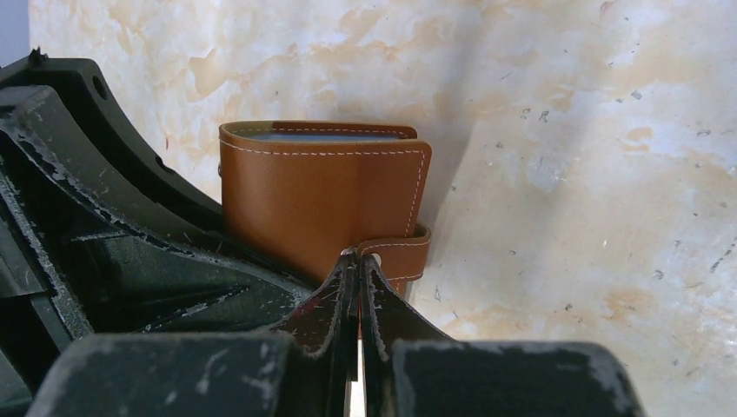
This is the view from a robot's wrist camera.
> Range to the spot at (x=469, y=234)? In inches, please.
6.4 in
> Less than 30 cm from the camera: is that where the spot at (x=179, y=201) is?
yes
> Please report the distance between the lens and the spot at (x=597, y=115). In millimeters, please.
130 mm
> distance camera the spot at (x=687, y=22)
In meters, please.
0.115 m
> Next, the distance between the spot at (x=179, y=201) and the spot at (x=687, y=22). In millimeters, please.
179 mm
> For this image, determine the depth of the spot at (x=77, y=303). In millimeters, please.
107 mm
